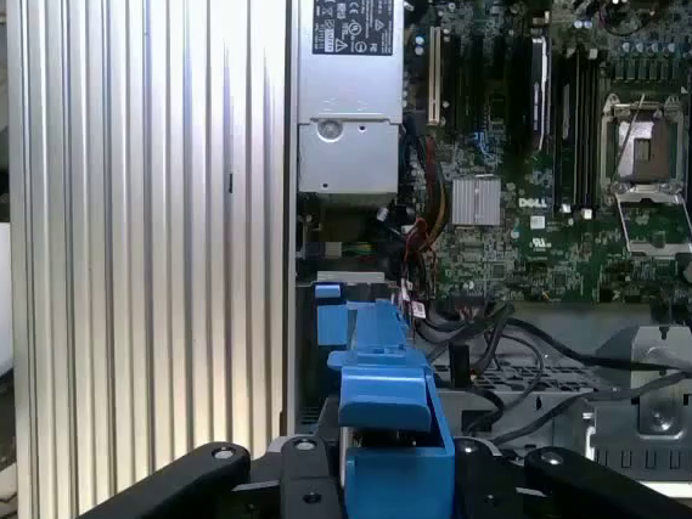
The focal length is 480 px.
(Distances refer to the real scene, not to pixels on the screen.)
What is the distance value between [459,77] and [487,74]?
0.026 meters

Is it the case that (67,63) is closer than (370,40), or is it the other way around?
(370,40)

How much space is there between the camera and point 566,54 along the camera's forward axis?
0.435 metres

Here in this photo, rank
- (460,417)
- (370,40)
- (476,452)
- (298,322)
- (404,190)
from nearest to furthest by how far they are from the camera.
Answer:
(476,452), (370,40), (298,322), (460,417), (404,190)

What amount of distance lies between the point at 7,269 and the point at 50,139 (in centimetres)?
17.4

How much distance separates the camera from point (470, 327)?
1.462ft

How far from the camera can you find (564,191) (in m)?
0.438

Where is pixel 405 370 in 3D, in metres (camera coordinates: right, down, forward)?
(0.014, 0.026, 0.111)

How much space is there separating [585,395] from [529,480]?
277mm

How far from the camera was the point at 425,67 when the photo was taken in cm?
43.9

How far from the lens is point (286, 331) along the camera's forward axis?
30.2cm

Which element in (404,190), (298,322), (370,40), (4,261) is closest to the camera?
(370,40)

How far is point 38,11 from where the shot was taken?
1.497 ft

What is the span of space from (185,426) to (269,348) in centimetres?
11.2

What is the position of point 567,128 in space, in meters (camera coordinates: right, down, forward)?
(0.197, -0.117, 0.431)

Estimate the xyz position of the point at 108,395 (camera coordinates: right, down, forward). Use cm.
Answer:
(-23.1, 13.3, 46.0)

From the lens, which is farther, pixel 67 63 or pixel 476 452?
pixel 67 63

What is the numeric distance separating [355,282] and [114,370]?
11.36 inches

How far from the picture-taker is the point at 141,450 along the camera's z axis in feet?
1.508

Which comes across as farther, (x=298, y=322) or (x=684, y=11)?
(x=684, y=11)

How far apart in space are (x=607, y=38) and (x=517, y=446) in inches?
14.57

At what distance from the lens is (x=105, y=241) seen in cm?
45.9

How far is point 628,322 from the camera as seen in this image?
1.532 feet
